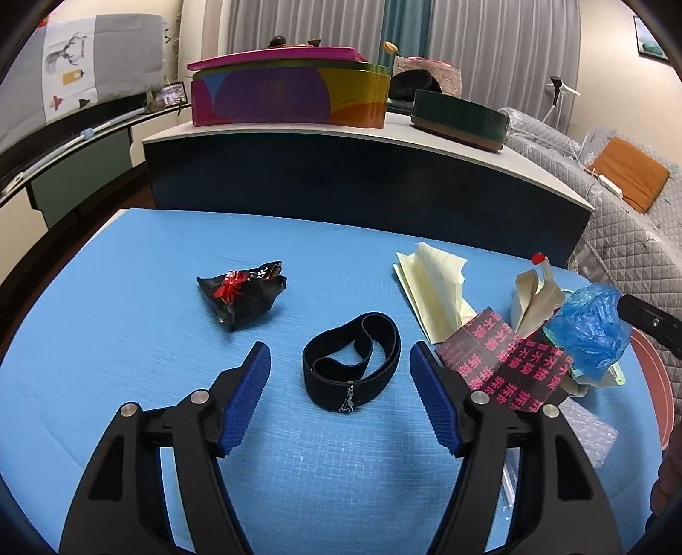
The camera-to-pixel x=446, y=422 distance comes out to 7.1 cm.
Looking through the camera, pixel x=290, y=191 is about 25.8 cm away.
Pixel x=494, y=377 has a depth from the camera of 11.9 cm.
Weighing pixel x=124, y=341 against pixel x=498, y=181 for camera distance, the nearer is pixel x=124, y=341.
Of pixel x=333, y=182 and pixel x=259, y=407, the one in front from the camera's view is pixel x=259, y=407.
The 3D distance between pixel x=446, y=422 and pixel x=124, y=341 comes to 20.6 cm.
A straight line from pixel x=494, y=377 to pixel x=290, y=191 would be 24.3 cm long.
